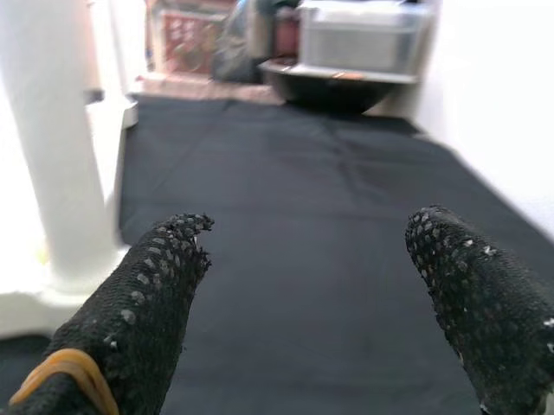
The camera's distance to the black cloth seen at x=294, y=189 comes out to 417 mm.
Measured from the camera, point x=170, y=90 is 1073 mm away.
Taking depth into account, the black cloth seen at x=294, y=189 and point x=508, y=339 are 358 mm apart.
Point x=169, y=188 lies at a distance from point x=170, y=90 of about 788 mm.
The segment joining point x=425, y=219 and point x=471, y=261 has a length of 21 mm.
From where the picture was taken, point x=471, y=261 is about 74 mm away.
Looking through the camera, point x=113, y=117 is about 525 mm away.
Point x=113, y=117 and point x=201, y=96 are 587 mm apart.
